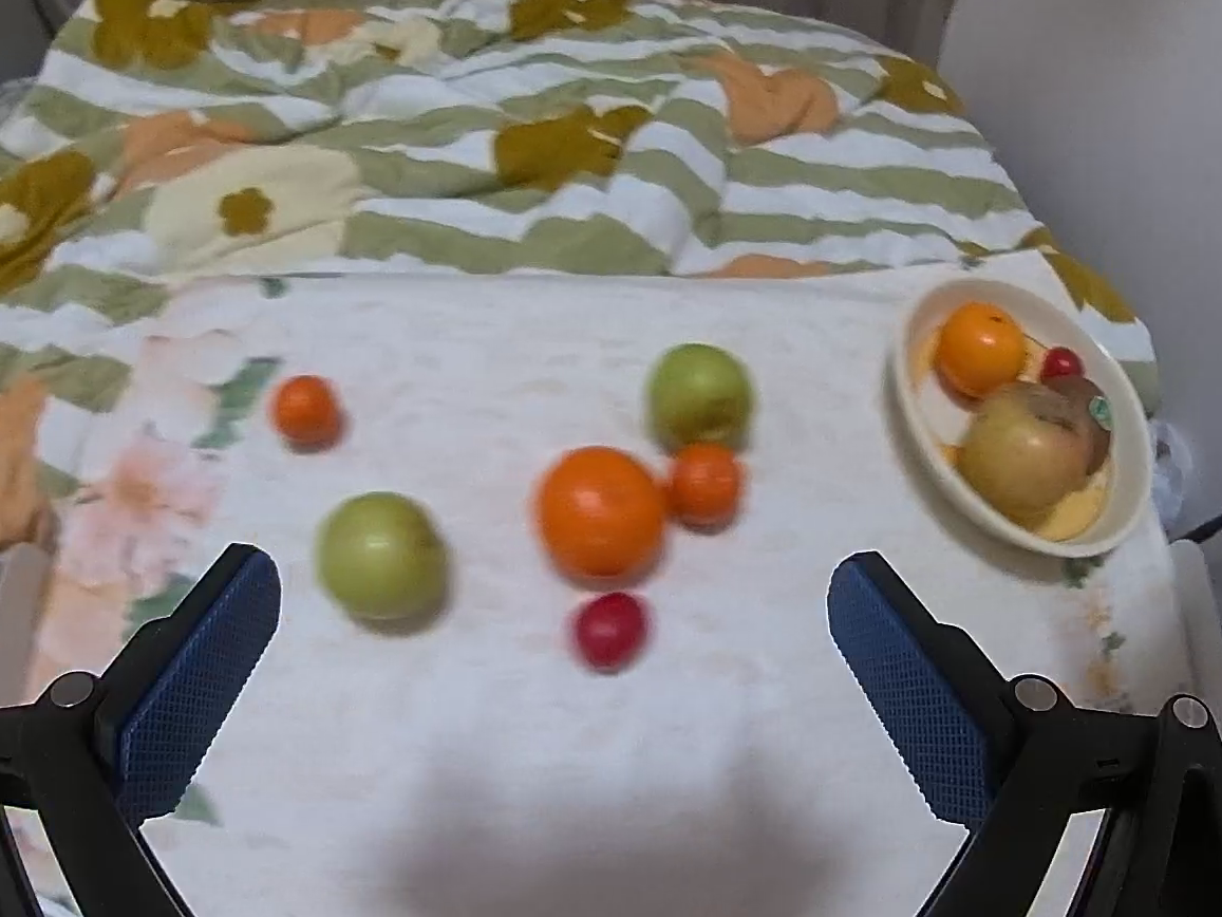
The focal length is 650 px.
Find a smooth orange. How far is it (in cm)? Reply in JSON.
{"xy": [600, 512], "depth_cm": 25.4}
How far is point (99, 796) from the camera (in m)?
0.044
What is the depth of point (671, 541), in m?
0.290
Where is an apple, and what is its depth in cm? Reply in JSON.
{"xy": [1028, 436], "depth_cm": 24.7}
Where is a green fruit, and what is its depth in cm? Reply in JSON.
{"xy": [699, 393], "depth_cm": 28.8}
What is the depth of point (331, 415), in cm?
30.9
